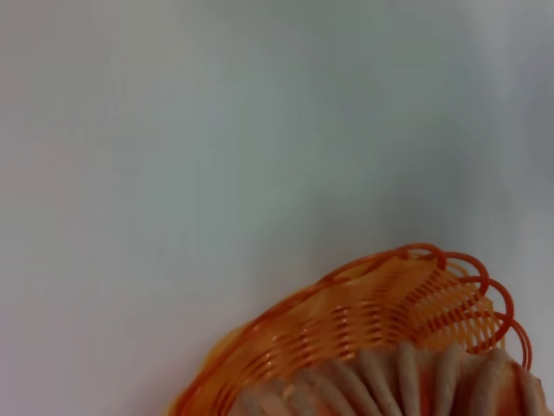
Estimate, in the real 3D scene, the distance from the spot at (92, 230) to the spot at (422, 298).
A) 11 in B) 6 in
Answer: B
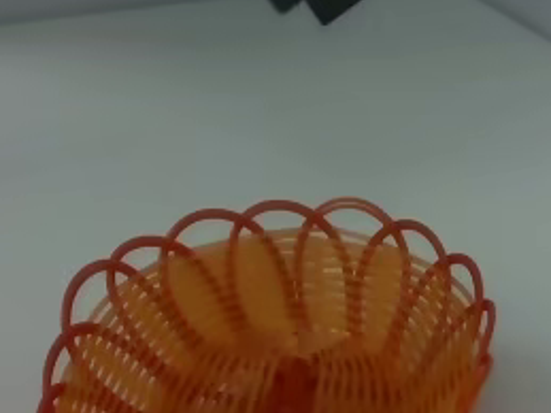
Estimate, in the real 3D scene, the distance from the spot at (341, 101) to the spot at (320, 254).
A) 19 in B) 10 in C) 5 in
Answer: B
